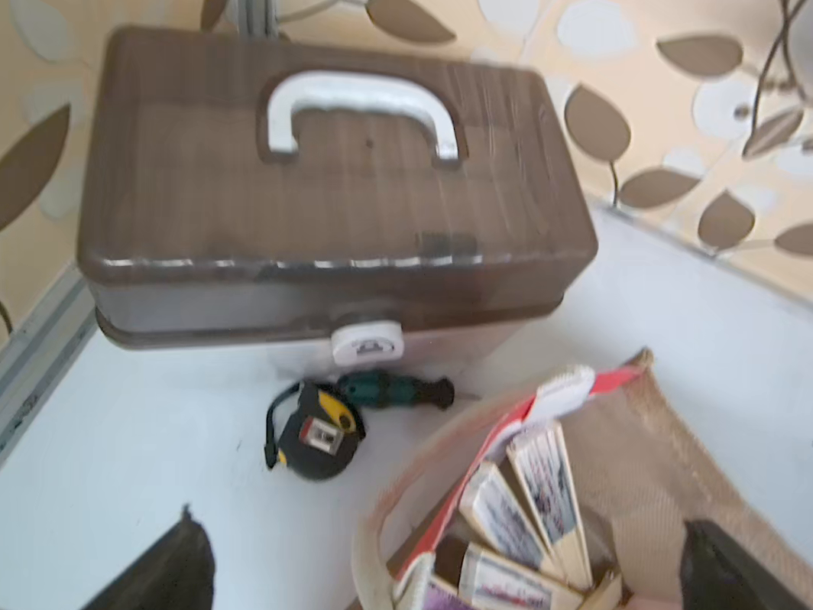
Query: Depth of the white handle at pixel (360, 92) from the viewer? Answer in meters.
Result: 0.341 meters
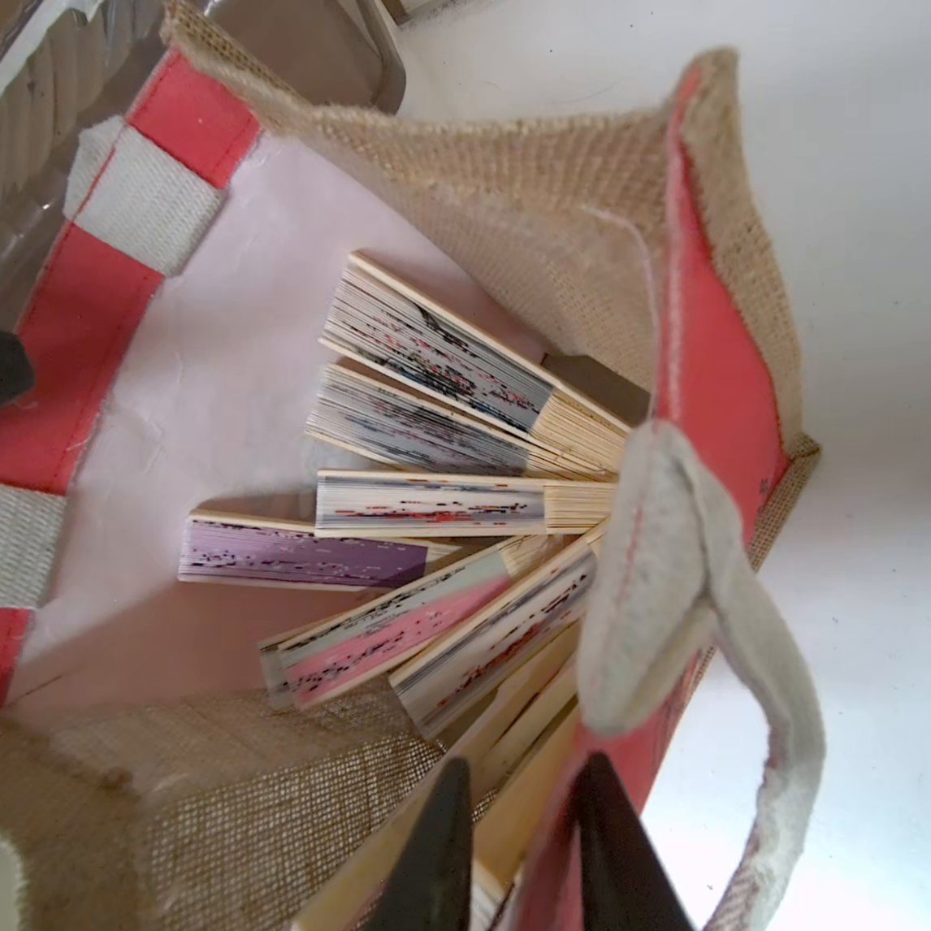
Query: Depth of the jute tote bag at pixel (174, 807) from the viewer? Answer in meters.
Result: 0.184 meters
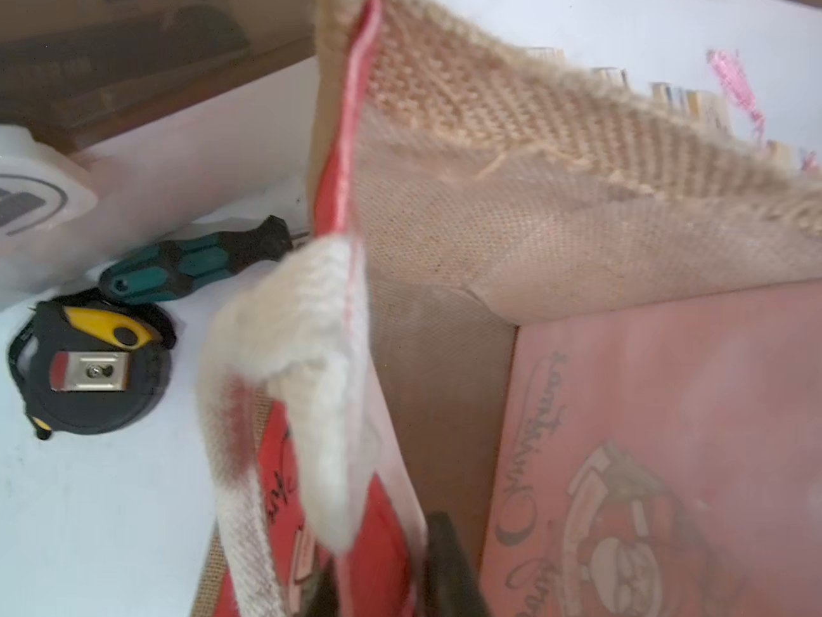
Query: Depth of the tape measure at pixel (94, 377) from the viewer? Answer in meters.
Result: 0.216 meters
